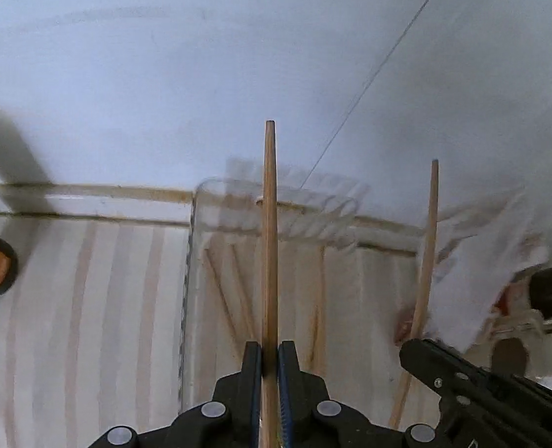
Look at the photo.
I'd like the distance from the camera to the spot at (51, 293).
0.247m
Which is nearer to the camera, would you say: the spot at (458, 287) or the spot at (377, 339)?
the spot at (458, 287)
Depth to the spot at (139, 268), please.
0.287m
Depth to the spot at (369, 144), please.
0.228m
